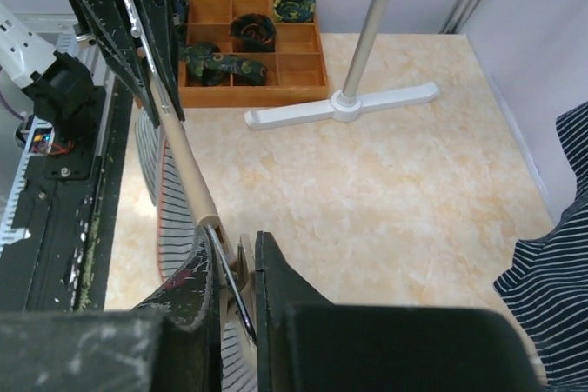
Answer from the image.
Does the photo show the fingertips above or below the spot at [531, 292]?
In the photo, the fingertips are above the spot at [531, 292].

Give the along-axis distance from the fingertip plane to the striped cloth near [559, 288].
Roughly 5.3 centimetres ahead of the tips.

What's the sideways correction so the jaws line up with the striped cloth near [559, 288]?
About 25.5 centimetres to the right, I think.

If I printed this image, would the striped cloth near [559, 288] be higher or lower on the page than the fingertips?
In the image, the striped cloth near [559, 288] appears lower than the fingertips.

